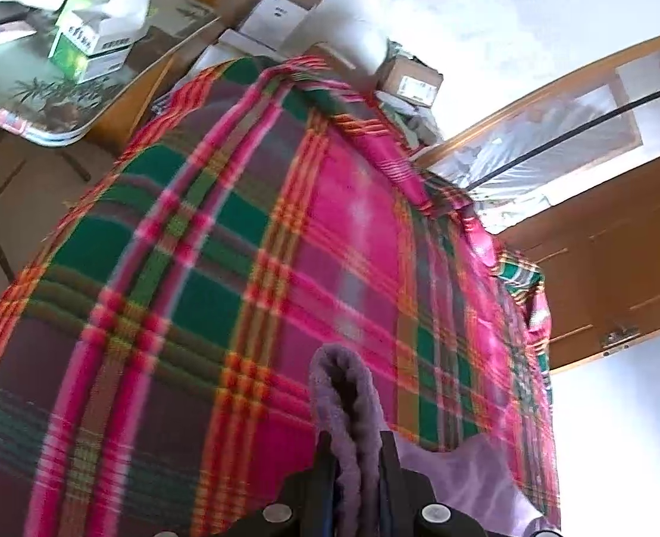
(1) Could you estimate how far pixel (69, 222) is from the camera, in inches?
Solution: 6.8
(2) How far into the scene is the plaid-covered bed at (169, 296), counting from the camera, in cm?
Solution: 18.4
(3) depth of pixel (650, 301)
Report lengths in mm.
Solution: 1076
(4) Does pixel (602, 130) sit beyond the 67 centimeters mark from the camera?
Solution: yes
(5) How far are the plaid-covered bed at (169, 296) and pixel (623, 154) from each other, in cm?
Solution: 235.6
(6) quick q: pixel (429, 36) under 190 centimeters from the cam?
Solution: yes
